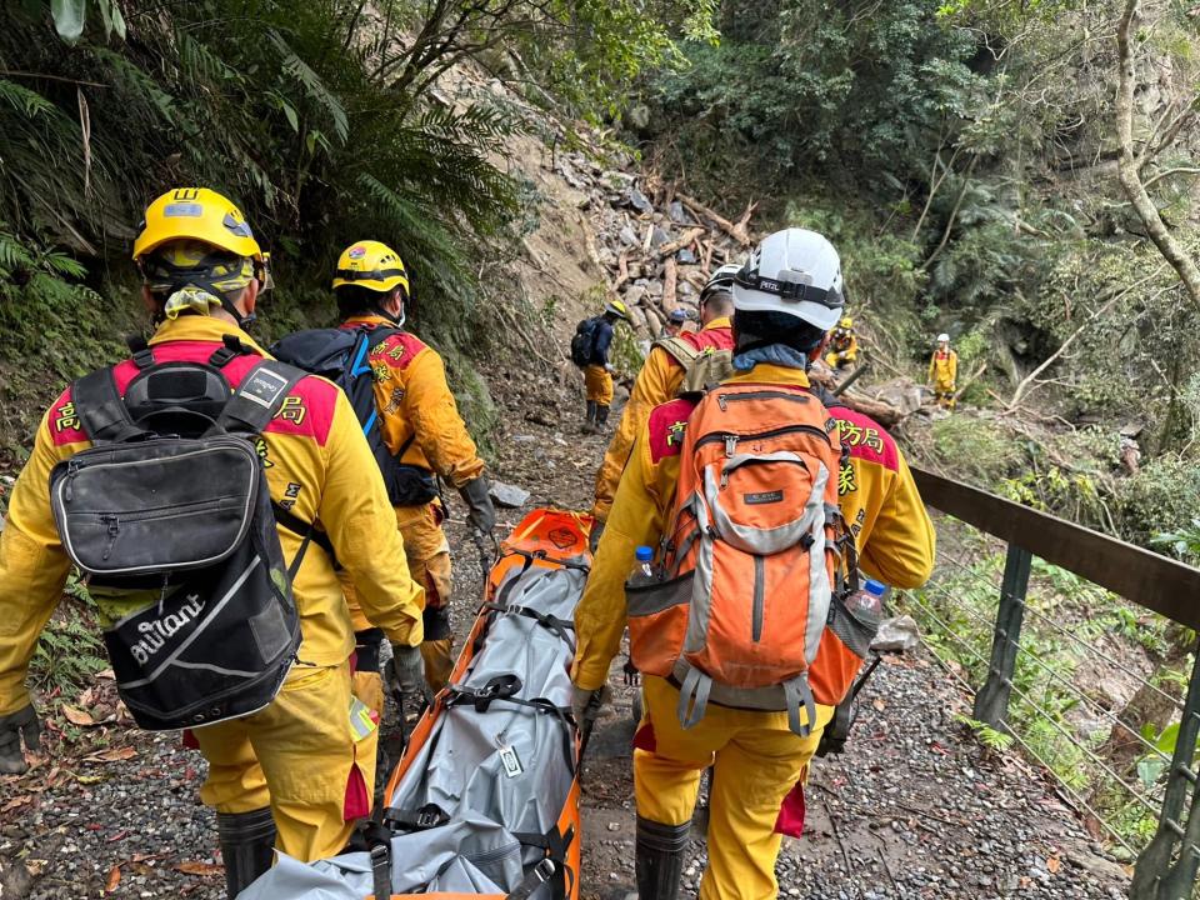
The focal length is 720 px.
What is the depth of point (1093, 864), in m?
2.965
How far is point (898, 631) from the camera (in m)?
4.785
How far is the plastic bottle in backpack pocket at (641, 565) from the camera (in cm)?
206.6
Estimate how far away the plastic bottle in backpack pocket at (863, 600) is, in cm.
205.8
